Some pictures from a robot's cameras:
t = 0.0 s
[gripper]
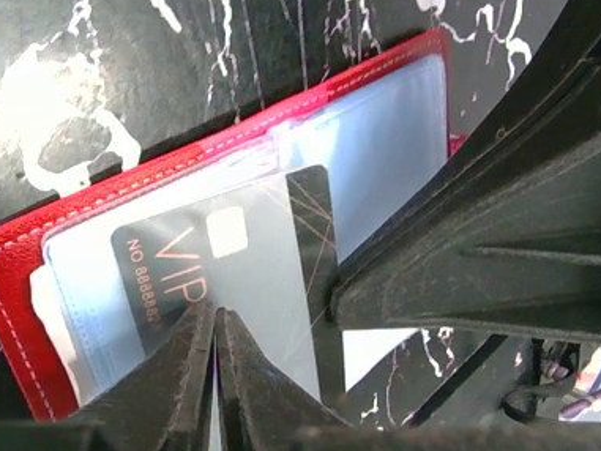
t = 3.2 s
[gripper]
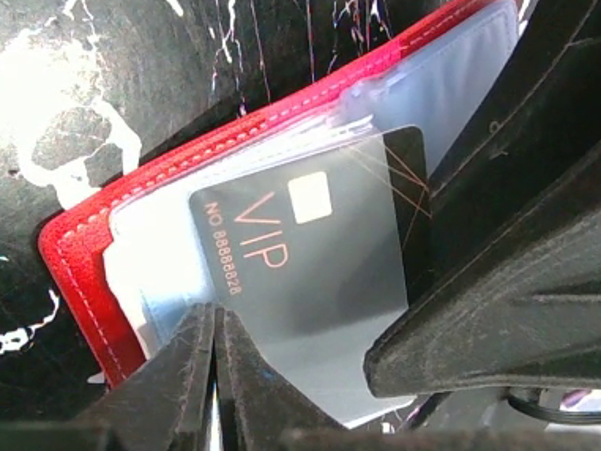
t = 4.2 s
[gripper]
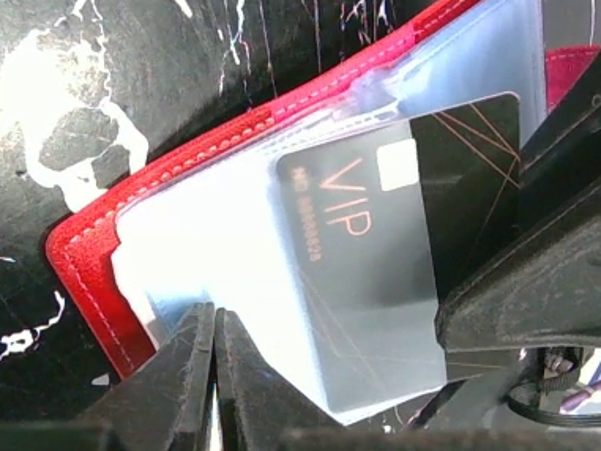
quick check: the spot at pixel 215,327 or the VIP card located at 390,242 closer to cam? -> the spot at pixel 215,327
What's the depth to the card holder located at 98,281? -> approximately 12.6 cm
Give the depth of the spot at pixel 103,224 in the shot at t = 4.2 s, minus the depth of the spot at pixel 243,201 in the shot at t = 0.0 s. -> -3.1 cm
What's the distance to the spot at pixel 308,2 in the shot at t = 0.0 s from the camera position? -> approximately 16.4 cm
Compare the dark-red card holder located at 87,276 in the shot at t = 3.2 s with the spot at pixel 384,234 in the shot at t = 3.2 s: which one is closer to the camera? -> the dark-red card holder located at 87,276 in the shot at t = 3.2 s
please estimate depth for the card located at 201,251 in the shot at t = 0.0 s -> approximately 14.9 cm
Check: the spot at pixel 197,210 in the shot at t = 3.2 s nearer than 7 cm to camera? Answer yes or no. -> no
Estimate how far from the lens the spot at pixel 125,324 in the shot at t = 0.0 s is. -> approximately 14.1 cm
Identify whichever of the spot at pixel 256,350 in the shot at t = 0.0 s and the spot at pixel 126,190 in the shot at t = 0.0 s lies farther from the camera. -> the spot at pixel 126,190 in the shot at t = 0.0 s
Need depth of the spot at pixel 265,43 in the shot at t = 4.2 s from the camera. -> approximately 14.6 cm
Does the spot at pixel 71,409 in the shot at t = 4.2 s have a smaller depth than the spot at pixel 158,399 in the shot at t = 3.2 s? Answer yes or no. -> no
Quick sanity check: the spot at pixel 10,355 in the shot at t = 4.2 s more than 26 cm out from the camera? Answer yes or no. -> no
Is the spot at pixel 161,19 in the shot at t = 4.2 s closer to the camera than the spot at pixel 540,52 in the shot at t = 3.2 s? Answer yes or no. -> yes
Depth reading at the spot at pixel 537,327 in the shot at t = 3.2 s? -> approximately 14.1 cm
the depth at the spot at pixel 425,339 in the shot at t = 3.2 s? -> approximately 13.5 cm
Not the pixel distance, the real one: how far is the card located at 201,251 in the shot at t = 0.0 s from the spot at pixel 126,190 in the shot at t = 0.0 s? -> approximately 2.4 cm
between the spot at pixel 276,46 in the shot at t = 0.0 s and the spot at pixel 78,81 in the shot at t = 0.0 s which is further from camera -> the spot at pixel 276,46 in the shot at t = 0.0 s
